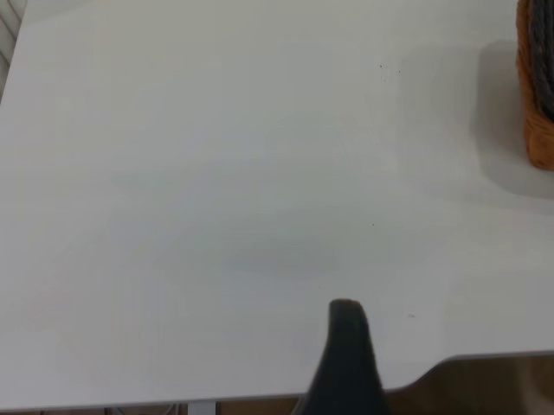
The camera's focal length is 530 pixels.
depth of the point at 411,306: 488mm
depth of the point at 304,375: 461mm
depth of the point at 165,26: 647mm
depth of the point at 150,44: 634mm
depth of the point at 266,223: 528mm
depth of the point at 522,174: 550mm
